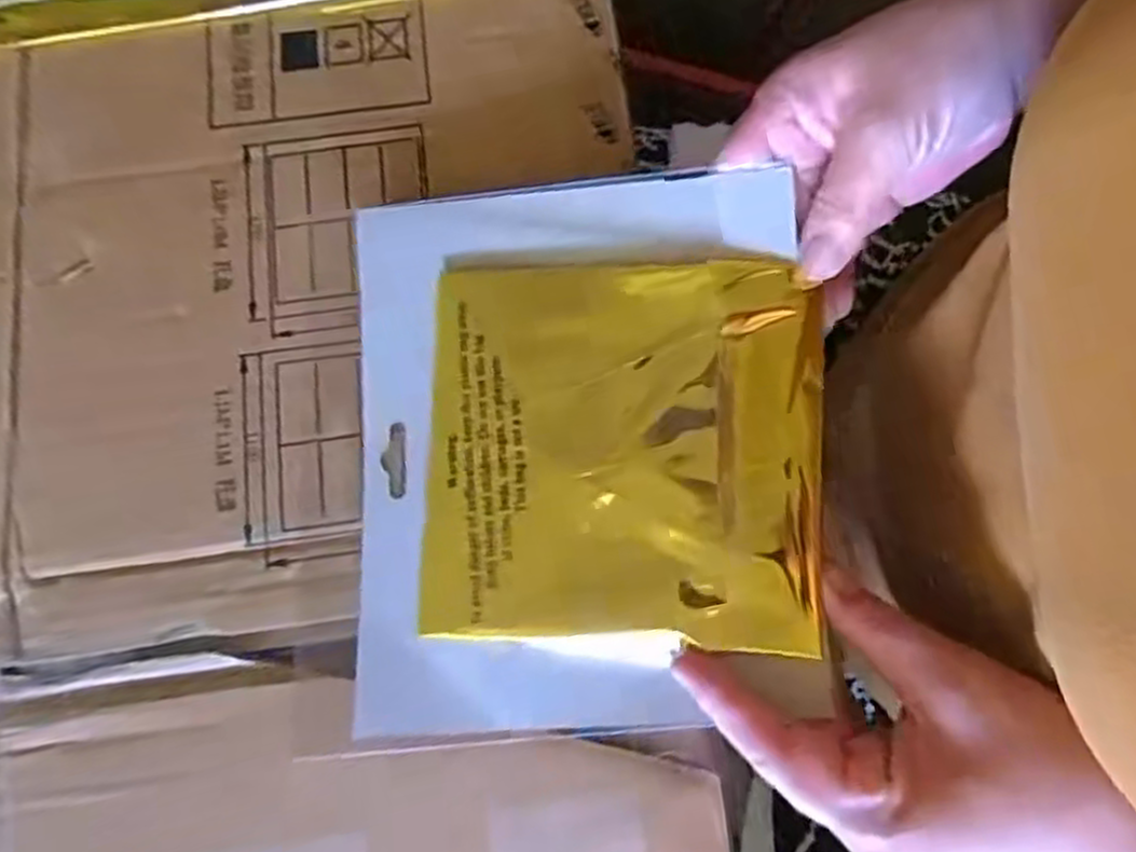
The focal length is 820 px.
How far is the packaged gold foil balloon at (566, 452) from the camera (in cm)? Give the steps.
Opposite edges: (595, 178), (591, 732)
Real span ~ 19.8 cm
Apparent span = sqrt((595 - 591)**2 + (732 - 178)**2) = 554 px
Distance from the camera = focal length * real span / apparent span = 820 * 19.8 / 554 = 29.3 cm
